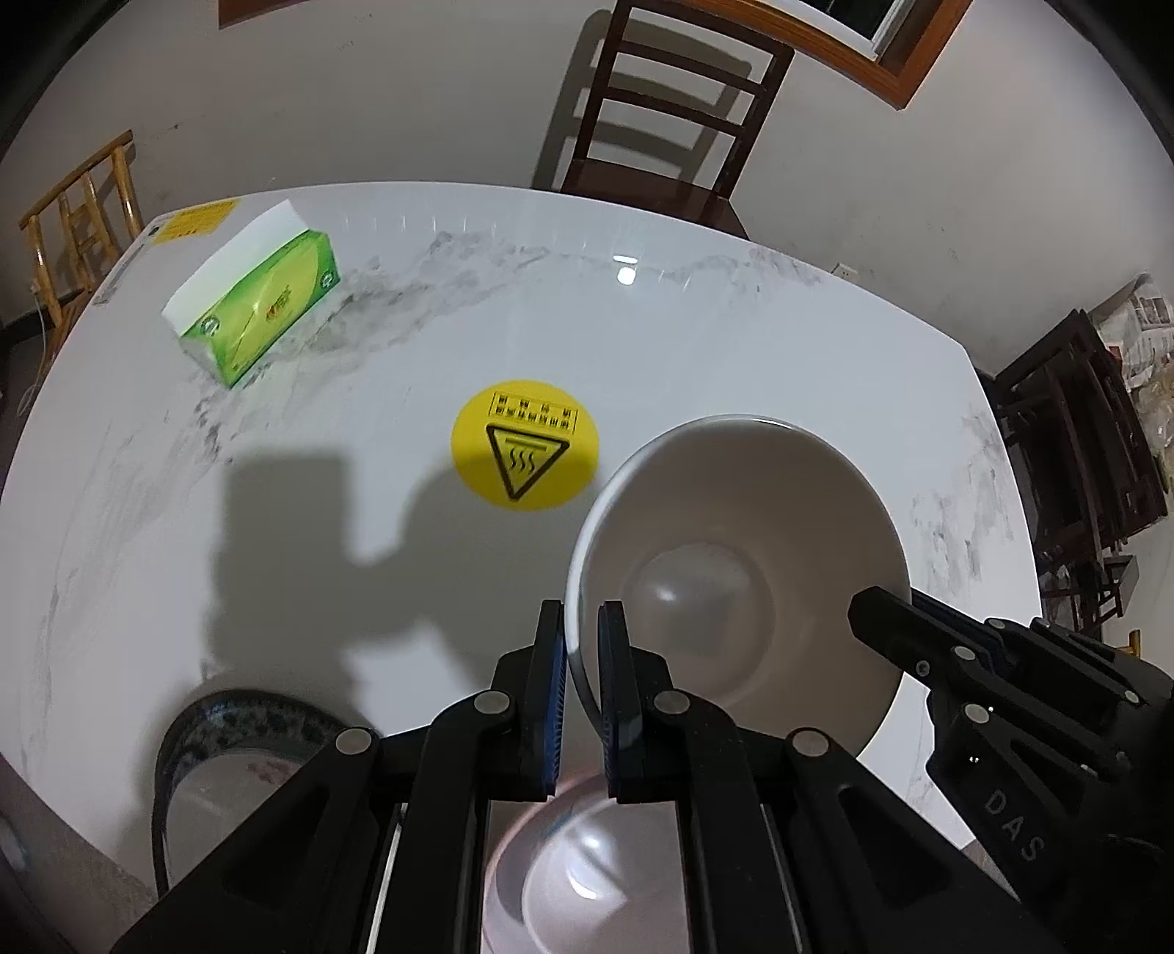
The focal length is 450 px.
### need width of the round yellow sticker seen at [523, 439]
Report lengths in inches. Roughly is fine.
4 in

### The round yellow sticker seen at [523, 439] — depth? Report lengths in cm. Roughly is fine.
30 cm

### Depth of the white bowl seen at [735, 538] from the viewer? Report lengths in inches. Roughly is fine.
7 in

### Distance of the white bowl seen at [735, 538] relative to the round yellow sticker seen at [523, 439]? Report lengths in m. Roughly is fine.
0.17 m

